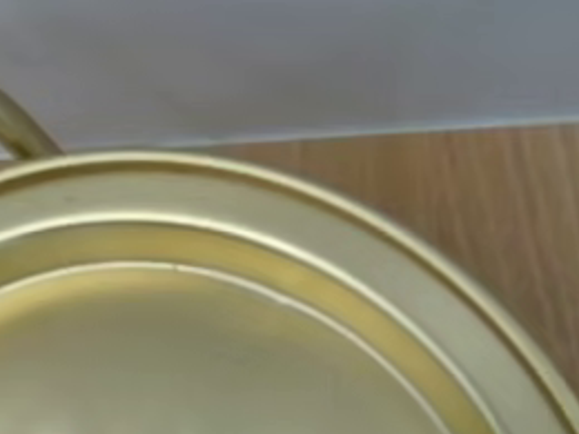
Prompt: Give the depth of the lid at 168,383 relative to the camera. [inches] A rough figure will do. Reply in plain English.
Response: The distance from the camera to the lid at 168,383 is 6 inches.

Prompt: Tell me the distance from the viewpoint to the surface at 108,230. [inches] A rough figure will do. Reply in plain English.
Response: The camera is separated from the surface at 108,230 by 6 inches.

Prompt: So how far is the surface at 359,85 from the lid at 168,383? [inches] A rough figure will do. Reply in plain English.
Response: The estimated distance from the lid at 168,383 to the surface at 359,85 is 4 inches.

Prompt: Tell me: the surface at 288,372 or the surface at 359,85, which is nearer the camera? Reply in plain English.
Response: Out of the surface at 288,372 and the surface at 359,85, closest to the camera is the surface at 288,372.

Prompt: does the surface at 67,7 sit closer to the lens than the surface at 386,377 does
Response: nope

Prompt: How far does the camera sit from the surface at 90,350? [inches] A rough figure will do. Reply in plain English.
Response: Seen from the camera, the surface at 90,350 lies at a depth of 6 inches.

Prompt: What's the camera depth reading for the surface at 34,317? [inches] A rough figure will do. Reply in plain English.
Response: The surface at 34,317 is at a depth of 6 inches.

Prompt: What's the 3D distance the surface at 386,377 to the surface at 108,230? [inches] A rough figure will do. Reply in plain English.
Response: The real-world distance between the surface at 386,377 and the surface at 108,230 is approximately 2 inches.

